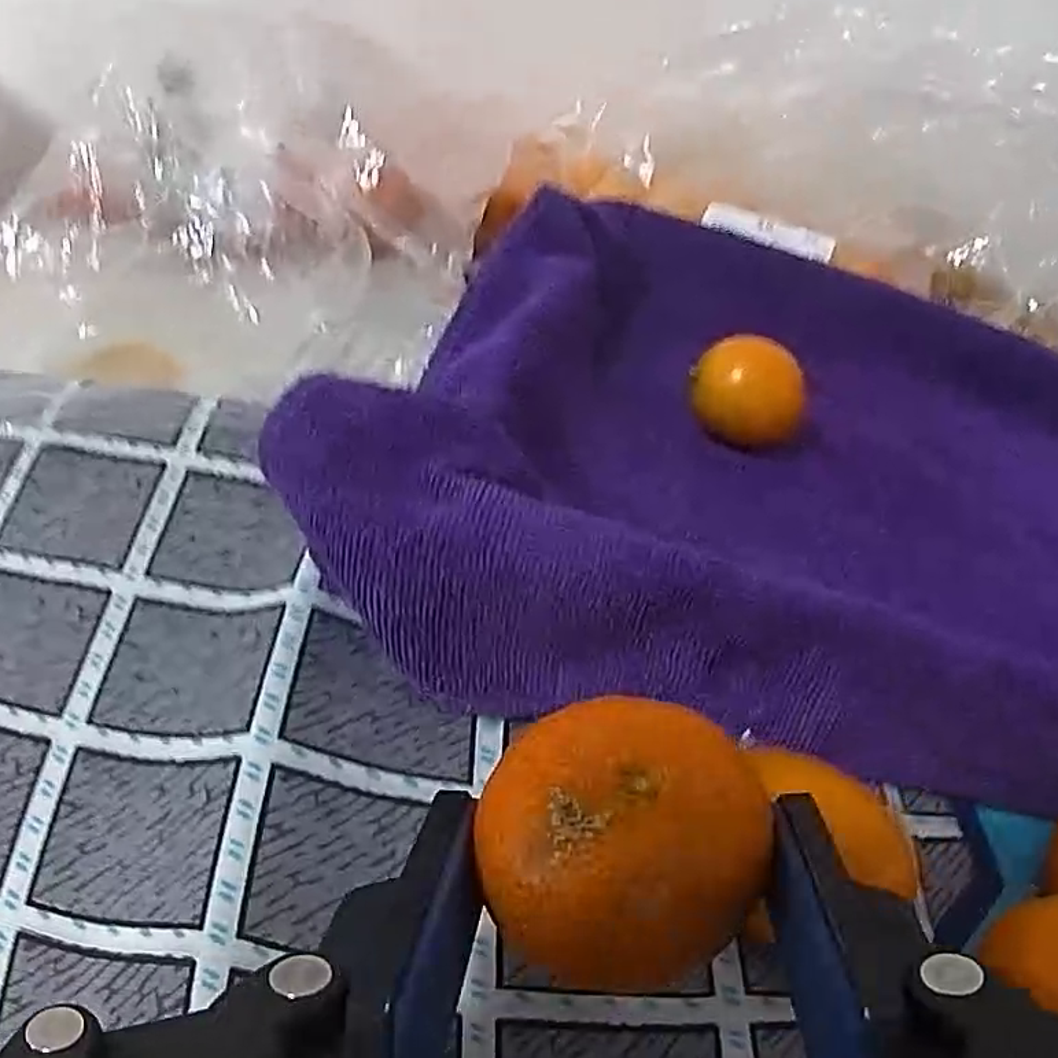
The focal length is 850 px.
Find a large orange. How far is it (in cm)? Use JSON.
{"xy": [625, 821], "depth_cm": 10.0}
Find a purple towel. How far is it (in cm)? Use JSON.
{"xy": [976, 585], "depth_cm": 22.7}
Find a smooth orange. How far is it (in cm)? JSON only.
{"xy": [1044, 944], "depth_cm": 12.5}
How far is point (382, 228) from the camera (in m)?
0.248
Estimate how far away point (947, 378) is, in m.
0.311
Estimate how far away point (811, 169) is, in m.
0.351
